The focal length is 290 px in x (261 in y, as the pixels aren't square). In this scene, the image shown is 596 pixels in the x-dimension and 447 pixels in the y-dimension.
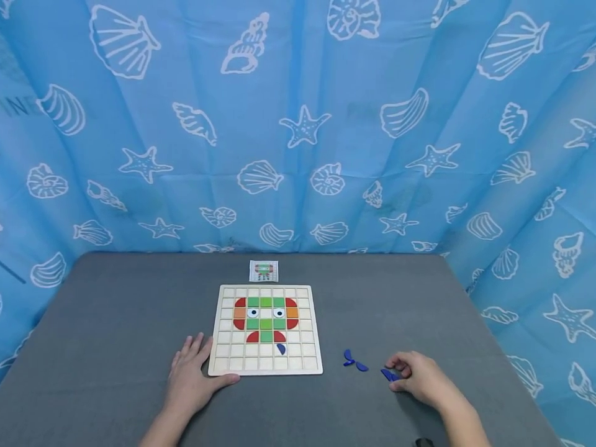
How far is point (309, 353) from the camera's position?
2.023 feet

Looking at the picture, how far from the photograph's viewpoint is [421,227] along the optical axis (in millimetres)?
782

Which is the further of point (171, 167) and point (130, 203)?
point (130, 203)

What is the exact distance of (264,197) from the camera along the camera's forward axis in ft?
2.221

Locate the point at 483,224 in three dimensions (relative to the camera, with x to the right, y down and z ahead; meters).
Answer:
(0.496, 0.003, 0.824)

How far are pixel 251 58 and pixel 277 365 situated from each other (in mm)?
619

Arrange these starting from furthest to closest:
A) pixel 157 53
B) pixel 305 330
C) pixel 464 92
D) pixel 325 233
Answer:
pixel 325 233 → pixel 305 330 → pixel 464 92 → pixel 157 53

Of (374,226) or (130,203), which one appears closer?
(130,203)

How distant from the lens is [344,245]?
33.10 inches

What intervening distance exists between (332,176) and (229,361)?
47.5 cm

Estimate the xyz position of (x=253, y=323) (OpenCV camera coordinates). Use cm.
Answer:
(-9.8, 24.8, 65.2)

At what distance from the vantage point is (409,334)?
0.668 meters

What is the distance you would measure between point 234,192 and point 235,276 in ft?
0.818

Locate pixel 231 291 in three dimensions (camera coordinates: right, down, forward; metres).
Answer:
(-0.162, 0.185, 0.712)

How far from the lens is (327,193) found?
66.7cm

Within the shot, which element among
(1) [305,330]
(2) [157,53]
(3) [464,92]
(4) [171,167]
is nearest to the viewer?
(2) [157,53]

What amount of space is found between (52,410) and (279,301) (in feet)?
1.543

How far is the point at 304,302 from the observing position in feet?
2.308

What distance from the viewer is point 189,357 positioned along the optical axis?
55.4cm

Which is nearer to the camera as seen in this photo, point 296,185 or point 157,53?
point 157,53

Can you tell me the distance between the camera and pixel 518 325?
70.9 centimetres

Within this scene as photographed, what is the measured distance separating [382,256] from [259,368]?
472 mm

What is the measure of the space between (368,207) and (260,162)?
0.289 meters
